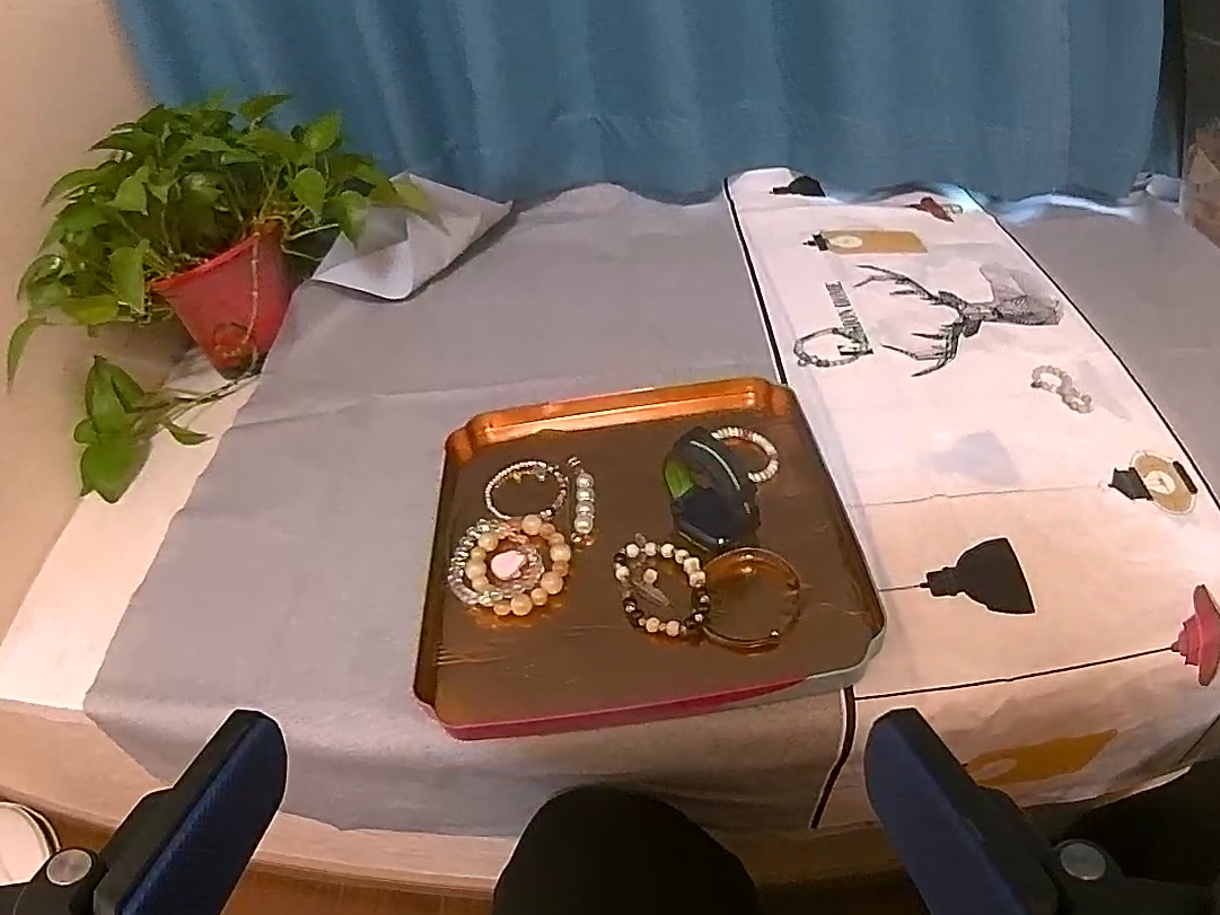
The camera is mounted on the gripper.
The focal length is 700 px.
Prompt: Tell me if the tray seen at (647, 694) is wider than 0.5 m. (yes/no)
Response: No

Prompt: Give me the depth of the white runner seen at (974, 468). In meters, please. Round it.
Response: 0.41 m

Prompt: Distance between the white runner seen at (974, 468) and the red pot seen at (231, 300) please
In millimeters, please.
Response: 669 mm

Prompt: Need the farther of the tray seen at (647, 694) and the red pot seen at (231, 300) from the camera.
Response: The red pot

